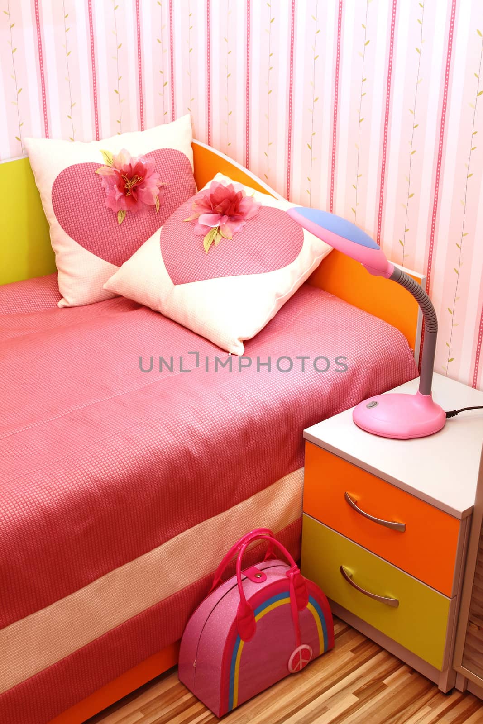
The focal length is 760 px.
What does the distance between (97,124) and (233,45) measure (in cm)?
51

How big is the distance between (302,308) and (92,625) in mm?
959

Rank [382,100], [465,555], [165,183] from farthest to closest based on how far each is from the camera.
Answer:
[165,183], [382,100], [465,555]

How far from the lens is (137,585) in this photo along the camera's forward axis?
4.99 feet

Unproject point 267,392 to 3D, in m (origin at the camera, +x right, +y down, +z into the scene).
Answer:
(0.06, 0.07, 1.71)

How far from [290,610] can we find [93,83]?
1.66m

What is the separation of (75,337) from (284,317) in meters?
0.54

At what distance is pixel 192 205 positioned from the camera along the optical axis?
208 centimetres

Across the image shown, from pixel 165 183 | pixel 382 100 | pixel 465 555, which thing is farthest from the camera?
pixel 165 183

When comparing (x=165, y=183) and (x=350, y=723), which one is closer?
(x=350, y=723)

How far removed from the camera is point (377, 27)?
5.97 ft

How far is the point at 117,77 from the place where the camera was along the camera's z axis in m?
2.39

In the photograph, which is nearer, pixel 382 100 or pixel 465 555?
pixel 465 555

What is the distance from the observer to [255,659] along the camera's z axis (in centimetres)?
158

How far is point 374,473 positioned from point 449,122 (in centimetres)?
83

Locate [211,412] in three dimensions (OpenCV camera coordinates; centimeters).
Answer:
(-6, 11, 162)

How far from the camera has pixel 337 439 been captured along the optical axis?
1.69 m

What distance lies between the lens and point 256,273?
6.32ft

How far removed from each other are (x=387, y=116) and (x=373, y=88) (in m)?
0.08

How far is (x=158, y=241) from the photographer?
2.07 m

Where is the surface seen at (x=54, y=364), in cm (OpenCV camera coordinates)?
(-44, 0, 179)

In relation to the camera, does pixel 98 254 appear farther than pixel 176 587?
Yes

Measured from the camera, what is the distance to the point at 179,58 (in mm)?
2350
